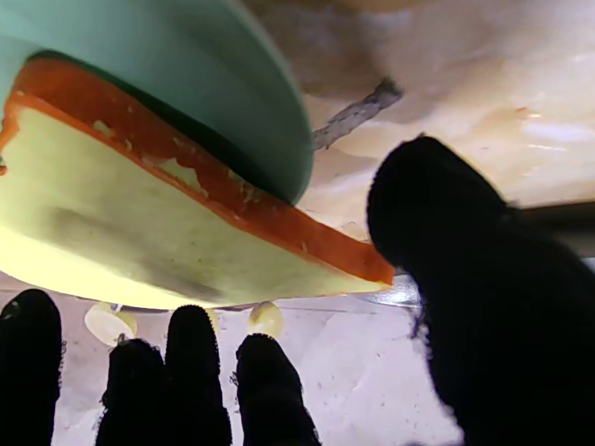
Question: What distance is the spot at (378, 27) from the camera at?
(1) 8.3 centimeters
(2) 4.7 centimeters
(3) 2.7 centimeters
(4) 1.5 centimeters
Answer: (1)

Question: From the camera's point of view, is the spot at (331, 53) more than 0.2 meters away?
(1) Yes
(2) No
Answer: (2)

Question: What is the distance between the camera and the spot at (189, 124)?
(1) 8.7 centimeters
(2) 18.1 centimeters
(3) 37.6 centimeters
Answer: (1)

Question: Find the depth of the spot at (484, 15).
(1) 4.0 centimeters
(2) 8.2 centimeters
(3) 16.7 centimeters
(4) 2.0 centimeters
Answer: (2)

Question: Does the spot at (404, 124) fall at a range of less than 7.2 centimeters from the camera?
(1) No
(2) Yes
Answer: (1)

